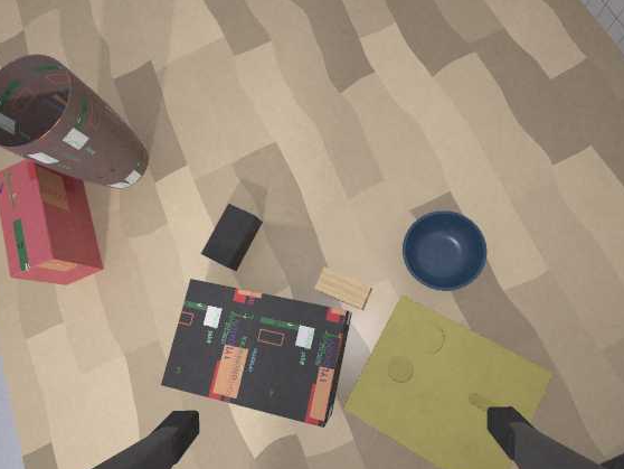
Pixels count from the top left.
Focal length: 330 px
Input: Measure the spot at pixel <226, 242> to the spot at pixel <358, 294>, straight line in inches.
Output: 6.0 in
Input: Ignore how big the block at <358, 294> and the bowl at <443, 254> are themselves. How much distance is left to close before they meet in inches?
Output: 1.5 in
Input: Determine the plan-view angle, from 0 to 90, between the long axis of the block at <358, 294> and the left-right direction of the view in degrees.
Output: 25 deg
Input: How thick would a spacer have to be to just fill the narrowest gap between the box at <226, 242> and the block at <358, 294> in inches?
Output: 3.7 in
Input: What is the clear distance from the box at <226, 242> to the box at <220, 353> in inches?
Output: 0.8 in
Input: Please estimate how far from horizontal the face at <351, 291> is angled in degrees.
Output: 0 deg
